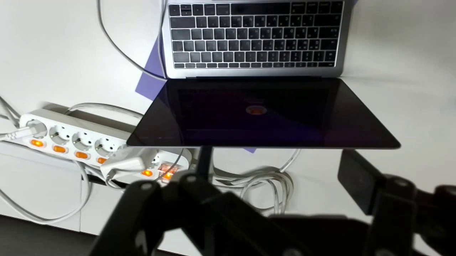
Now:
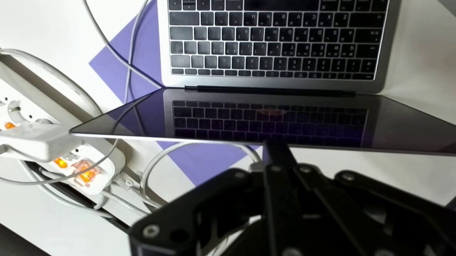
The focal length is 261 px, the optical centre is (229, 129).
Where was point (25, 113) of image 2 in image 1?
[106, 147]
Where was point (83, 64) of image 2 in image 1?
[130, 93]
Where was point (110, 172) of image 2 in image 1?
[186, 165]
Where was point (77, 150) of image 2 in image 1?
[154, 160]
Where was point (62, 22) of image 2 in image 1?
[104, 69]
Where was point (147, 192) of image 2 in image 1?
[216, 172]
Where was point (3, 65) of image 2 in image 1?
[76, 119]
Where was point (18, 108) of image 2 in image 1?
[101, 145]
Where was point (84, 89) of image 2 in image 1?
[139, 112]
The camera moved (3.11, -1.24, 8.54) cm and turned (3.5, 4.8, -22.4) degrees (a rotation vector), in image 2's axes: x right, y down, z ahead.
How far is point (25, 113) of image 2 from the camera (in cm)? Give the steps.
In image 1: (106, 147)
Lens distortion: small
With the camera's turn undone = (106, 147) rotated by (-3.5, -4.8, 22.4) degrees = (78, 109)
Disparity in x = 78 − 25 = 53 px
Pixels from centre = 78 − 229 = -151 px
Depth = (focal length × move right − pixels from centre × move ahead) / disparity = (261 × 3.11 − (-151) × 8.54) / 53 = (811.71 − (-1289.54)) / 53 = 2101.25 / 53 = 39.6 cm
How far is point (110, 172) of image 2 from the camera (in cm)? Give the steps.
In image 1: (186, 165)
Lens distortion: small
With the camera's turn undone = (186, 165) rotated by (-3.5, -4.8, 22.4) degrees = (149, 158)
Disparity in x = 149 − 110 = 39 px
Pixels from centre = 149 − 229 = -80 px
Depth = (focal length × move right − pixels from centre × move ahead) / disparity = (261 × 3.11 − (-80) × 8.54) / 39 = (811.71 − (-683.2)) / 39 = 1494.91 / 39 = 38.3 cm
